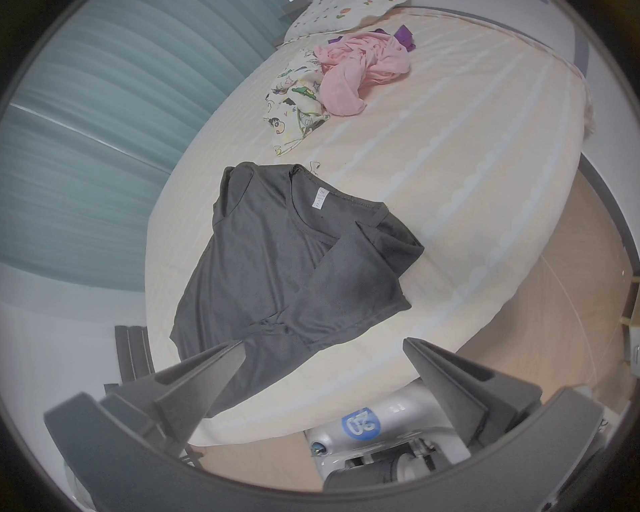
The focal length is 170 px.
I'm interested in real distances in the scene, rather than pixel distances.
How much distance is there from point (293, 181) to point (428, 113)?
0.854 feet

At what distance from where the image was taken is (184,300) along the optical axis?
394mm

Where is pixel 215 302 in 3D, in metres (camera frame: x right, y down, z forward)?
(-0.220, 0.098, 0.325)

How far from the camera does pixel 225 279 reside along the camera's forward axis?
1.057 ft

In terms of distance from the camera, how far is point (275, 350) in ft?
0.783

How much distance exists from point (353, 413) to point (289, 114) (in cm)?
51.4

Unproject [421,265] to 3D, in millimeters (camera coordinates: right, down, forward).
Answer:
(116, 11, 182)

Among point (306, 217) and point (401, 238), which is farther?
point (306, 217)

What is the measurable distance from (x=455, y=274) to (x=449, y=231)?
0.165 ft

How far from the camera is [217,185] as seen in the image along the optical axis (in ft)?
1.433

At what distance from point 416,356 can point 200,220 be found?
56.3 centimetres

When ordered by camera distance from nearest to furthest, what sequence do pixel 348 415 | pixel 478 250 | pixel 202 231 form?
pixel 478 250, pixel 348 415, pixel 202 231

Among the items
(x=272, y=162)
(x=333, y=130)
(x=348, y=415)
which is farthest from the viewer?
(x=272, y=162)

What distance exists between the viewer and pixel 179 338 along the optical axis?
384 millimetres

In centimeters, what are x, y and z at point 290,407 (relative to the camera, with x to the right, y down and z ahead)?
(-4.5, 23.3, 21.3)

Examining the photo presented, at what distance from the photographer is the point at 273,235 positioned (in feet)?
0.939

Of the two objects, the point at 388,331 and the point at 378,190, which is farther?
the point at 378,190

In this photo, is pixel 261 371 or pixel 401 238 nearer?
pixel 401 238

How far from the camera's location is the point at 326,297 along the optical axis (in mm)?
215

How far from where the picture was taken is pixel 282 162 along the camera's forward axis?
32.2 centimetres

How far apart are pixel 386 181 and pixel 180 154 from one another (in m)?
1.735

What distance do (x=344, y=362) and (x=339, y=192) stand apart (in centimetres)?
23.2

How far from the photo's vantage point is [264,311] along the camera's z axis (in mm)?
262
